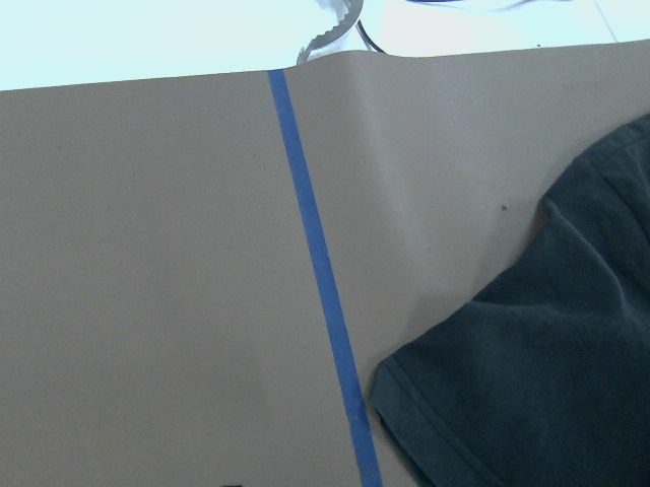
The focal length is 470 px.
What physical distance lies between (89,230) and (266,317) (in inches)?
4.06

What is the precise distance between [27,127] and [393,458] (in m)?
0.264

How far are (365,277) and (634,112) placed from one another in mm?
245

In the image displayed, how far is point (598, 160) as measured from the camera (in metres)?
0.309

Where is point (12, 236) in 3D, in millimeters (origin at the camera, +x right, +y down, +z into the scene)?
(-159, -5, 240)

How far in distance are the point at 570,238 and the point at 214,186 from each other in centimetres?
21.0

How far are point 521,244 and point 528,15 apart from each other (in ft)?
1.131

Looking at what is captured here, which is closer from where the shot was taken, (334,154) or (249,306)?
(249,306)

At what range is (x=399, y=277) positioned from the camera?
0.873 ft

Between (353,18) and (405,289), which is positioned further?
(353,18)

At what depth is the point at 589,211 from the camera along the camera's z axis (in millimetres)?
298

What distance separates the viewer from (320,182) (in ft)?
0.912

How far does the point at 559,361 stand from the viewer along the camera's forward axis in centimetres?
25.6

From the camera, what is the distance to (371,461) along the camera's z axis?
0.231 meters

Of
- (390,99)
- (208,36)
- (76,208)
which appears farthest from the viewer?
(208,36)

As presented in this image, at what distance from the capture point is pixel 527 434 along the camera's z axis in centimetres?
24.5

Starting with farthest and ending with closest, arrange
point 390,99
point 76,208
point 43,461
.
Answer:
point 390,99
point 76,208
point 43,461

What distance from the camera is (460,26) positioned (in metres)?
0.487

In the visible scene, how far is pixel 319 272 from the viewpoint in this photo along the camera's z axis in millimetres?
259

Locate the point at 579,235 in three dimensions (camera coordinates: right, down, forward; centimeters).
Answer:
(15.1, -0.6, 28.1)

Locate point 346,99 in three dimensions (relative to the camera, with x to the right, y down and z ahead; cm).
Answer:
(1.4, -9.3, 30.0)

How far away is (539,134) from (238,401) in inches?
10.11

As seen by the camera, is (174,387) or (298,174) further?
(298,174)
